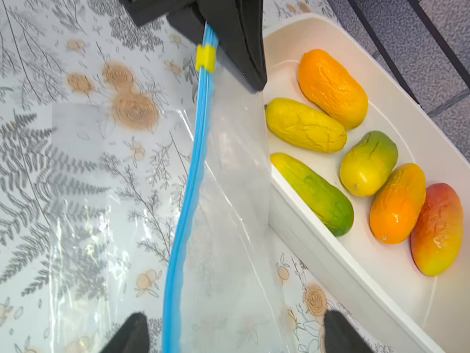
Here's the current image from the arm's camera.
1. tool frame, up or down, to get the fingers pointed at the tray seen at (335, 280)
Down
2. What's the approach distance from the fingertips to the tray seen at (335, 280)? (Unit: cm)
14.7 cm
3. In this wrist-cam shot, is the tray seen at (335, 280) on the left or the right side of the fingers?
Right
